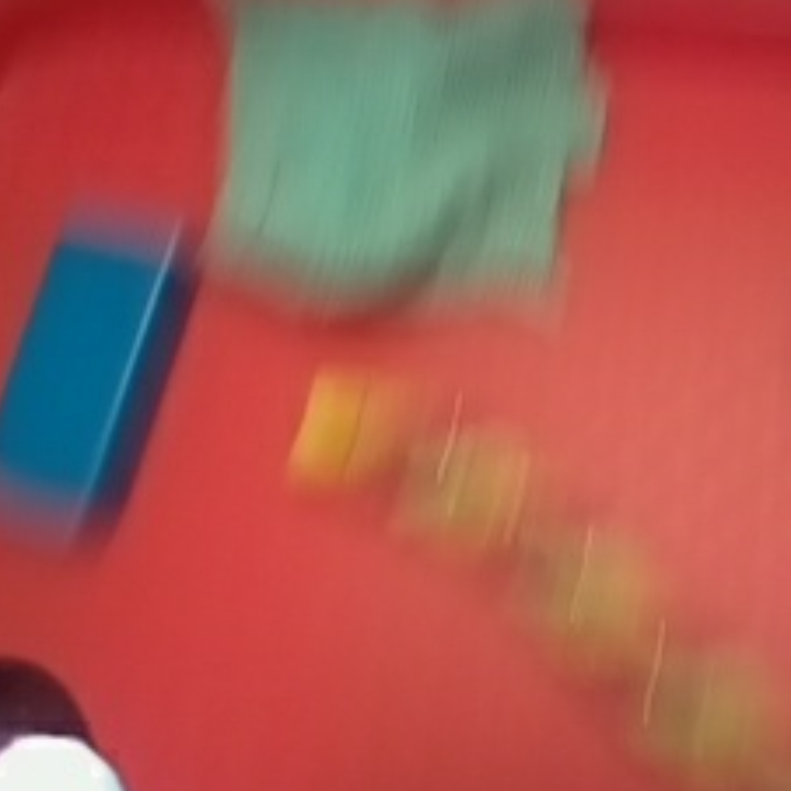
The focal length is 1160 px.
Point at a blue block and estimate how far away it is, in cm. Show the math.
Location: (82, 397)
Endpoints: (38, 522), (133, 237)
Apparent size = sqrt((133 - 38)^2 + (522 - 237)^2) = 300 px
Actual size ≈ 7.1 cm
Distance = focal length * actual size / apparent size = 1160 * 7.1 / 300 = 27.5 cm
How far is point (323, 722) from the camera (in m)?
0.26
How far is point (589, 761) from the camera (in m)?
0.25
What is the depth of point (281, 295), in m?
0.28
